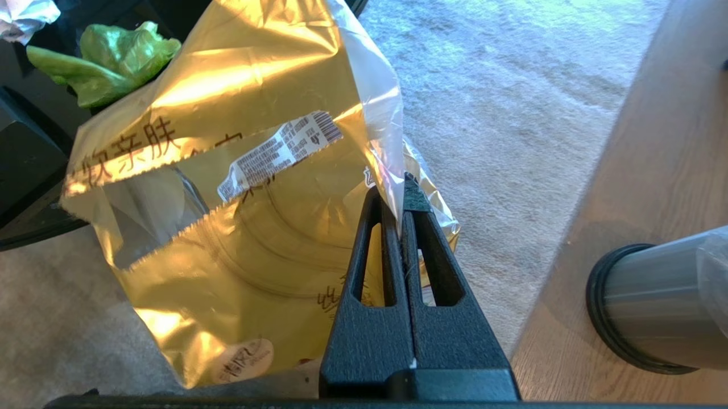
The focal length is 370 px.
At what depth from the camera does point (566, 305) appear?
2.269ft

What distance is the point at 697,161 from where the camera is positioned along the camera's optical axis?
2.542ft

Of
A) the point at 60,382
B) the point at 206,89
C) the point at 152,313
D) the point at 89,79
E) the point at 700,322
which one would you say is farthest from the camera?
the point at 60,382

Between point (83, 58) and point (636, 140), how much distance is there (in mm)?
958

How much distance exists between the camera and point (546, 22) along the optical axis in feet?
2.911

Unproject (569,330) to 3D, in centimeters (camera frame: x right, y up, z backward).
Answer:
(37.6, -22.9, -67.9)

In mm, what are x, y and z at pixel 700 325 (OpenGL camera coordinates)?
(450, -159, -493)

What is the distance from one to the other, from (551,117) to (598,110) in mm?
105

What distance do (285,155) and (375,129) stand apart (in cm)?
3.2

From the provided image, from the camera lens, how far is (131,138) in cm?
11.9

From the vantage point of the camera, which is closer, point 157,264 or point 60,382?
point 157,264

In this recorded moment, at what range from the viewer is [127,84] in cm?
33.4

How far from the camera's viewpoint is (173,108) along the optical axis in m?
0.115

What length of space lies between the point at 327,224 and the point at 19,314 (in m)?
0.912

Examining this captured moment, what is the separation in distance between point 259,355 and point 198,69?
11.1 centimetres

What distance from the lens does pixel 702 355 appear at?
1.682ft

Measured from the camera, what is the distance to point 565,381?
25.77 inches

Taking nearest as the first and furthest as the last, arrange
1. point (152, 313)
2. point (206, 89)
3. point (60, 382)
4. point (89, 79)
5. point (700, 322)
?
point (206, 89), point (152, 313), point (89, 79), point (700, 322), point (60, 382)

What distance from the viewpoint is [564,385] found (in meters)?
0.653

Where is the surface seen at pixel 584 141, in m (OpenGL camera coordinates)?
(0.469, 0.142, -0.785)

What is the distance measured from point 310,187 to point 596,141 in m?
0.842

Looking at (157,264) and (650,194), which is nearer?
(157,264)

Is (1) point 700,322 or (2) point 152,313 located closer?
(2) point 152,313
